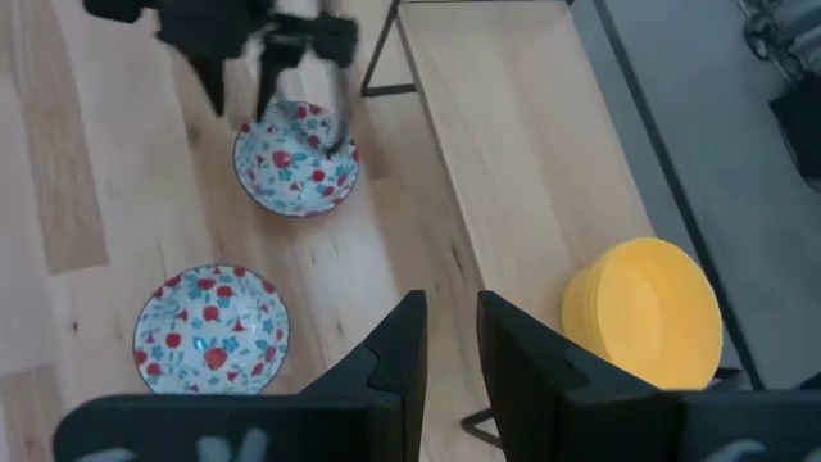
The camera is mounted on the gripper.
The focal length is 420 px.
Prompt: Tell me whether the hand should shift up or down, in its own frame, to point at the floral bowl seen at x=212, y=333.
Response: down

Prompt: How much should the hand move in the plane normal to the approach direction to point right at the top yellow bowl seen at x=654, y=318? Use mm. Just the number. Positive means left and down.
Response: [-192, 133]

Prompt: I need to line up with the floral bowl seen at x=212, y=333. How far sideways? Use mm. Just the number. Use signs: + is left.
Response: 198

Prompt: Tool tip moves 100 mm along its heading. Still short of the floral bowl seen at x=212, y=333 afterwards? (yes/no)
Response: yes

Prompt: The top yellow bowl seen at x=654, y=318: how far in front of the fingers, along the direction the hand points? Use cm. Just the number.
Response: 20.4

